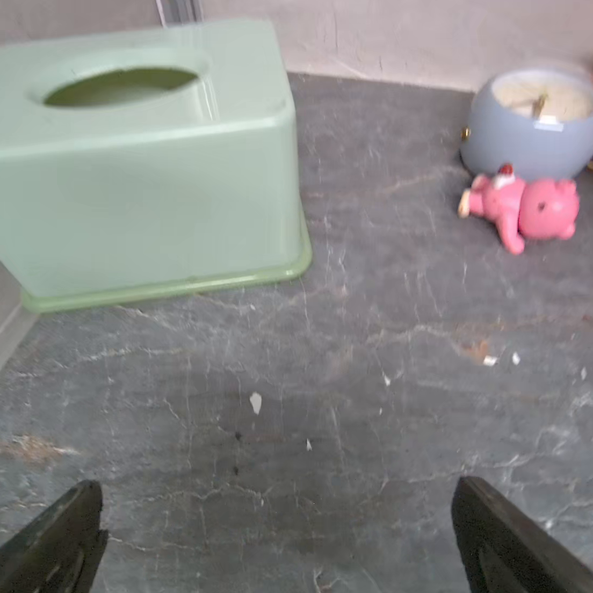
does the gripper's pointing line pass within 0.04 metres of the mint box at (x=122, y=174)
(Y/N) -> N
How far past the fingertips, in the pointing direction, is the mint box, in metres? -> 0.121 metres
